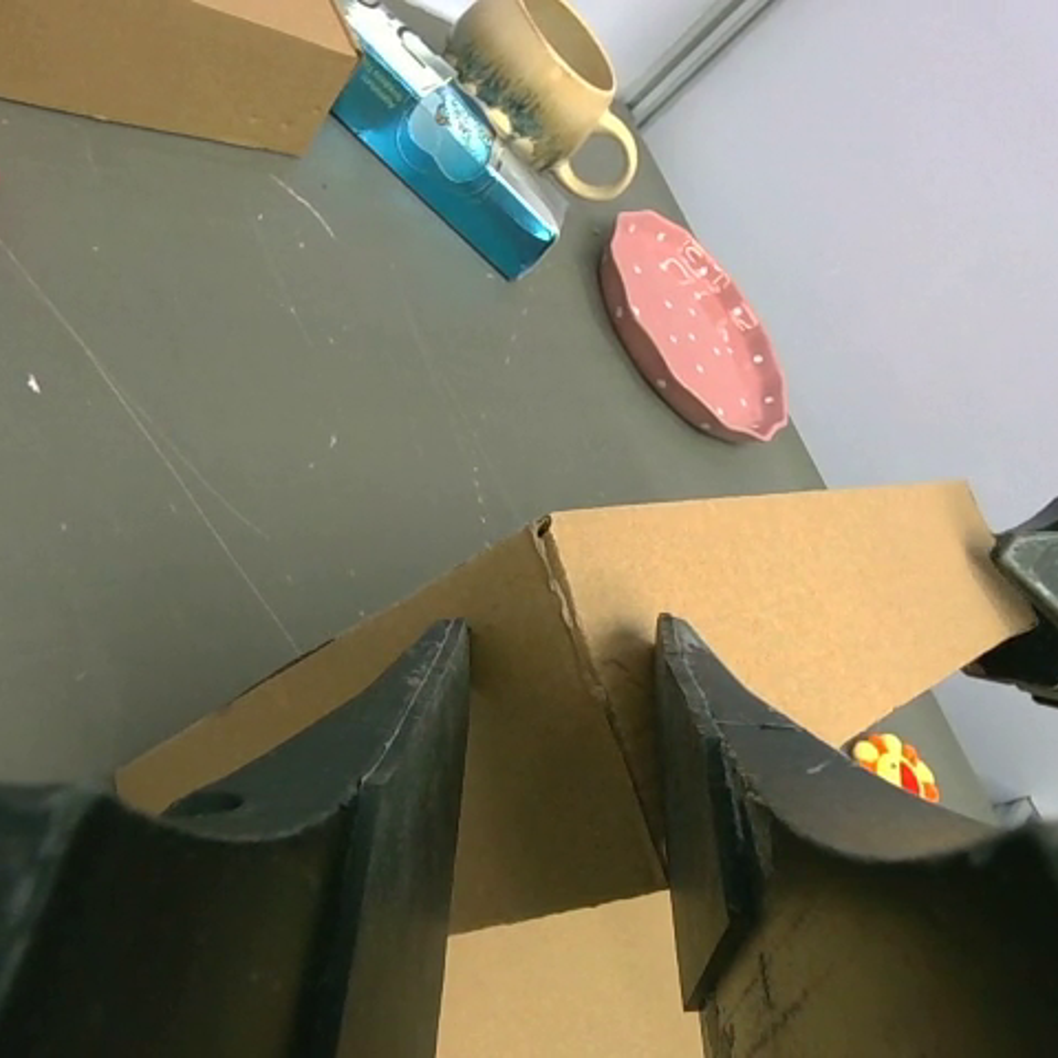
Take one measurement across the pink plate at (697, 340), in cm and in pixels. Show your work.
Physical size ~ 18.8 cm
Edge pixels: (617, 222), (762, 440)
Apparent size = sqrt((762 - 617)**2 + (440 - 222)**2) = 262 px
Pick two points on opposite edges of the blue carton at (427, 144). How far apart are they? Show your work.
Physical size ~ 5.7 cm
Edge pixels: (399, 174), (471, 100)
Apparent size = sqrt((471 - 399)**2 + (174 - 100)**2) = 103 px
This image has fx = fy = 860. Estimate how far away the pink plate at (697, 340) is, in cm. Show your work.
Depth = focal length * physical size / apparent size = 860 * 18.8 / 262 = 61.7 cm
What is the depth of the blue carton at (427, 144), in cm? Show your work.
Depth = focal length * physical size / apparent size = 860 * 5.7 / 103 = 47.6 cm
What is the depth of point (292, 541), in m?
0.33
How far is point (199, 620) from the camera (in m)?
0.29
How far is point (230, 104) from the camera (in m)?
0.38
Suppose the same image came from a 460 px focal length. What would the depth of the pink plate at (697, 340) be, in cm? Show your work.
Depth = focal length * physical size / apparent size = 460 * 18.8 / 262 = 33.0 cm
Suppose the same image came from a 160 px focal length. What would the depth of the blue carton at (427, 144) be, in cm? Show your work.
Depth = focal length * physical size / apparent size = 160 * 5.7 / 103 = 8.9 cm
